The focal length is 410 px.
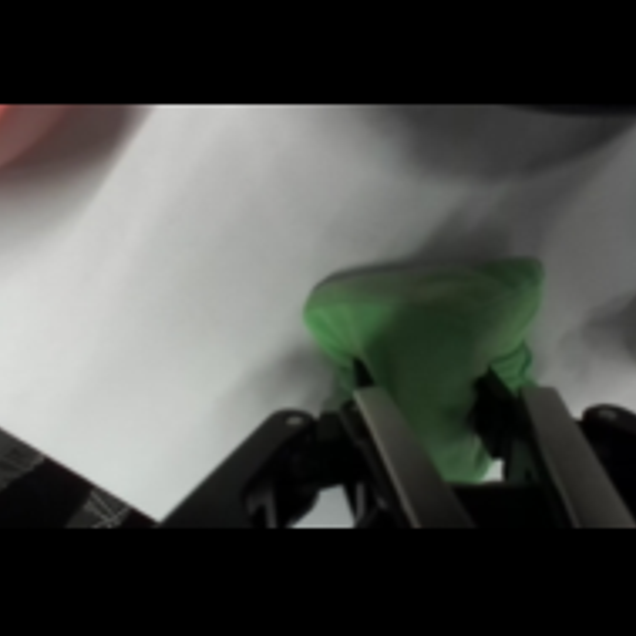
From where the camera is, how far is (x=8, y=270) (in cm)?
16.9

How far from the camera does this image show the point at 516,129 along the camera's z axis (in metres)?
0.152

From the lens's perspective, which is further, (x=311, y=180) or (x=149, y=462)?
(x=149, y=462)

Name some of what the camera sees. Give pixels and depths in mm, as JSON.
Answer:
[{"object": "pink bowl", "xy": [5, 132], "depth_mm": 106}, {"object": "white table", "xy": [217, 294], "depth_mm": 170}, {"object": "green triangle", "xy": [435, 334], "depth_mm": 130}]

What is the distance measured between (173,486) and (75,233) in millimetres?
119

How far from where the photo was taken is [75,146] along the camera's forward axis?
15.6cm

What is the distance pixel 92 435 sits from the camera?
0.618ft

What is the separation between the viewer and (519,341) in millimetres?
154

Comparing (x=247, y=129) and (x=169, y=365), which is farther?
(x=169, y=365)

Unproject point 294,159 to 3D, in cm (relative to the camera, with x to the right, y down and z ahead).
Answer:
(-0.9, -6.0, 15.6)

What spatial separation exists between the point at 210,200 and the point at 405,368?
0.321 ft

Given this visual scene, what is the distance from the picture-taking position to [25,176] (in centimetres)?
15.9

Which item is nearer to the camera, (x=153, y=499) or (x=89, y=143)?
(x=89, y=143)

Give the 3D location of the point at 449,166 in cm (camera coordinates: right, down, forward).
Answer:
(5.1, -5.9, 15.5)

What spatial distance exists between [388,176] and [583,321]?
0.348ft

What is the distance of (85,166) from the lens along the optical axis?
0.517ft

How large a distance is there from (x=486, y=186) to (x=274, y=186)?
83 mm

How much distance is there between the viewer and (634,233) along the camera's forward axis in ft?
0.529
